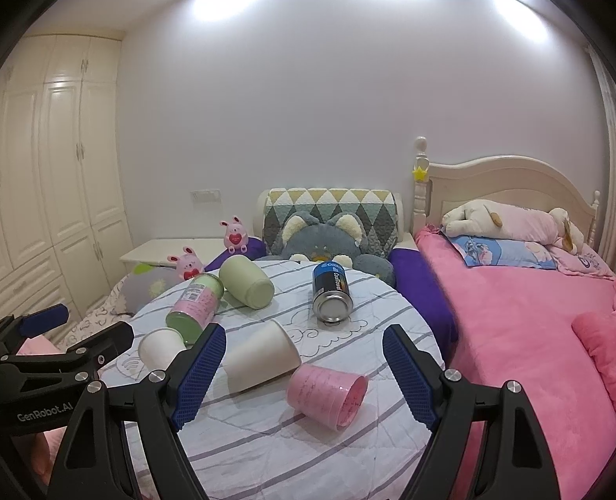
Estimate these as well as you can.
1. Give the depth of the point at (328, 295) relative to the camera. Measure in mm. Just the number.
370
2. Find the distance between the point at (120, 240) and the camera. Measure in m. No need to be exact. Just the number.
1.65
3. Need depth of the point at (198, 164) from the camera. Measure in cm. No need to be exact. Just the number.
138
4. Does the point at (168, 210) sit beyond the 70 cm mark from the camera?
yes
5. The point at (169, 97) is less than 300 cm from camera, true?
yes
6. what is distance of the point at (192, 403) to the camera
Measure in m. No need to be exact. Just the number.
0.07
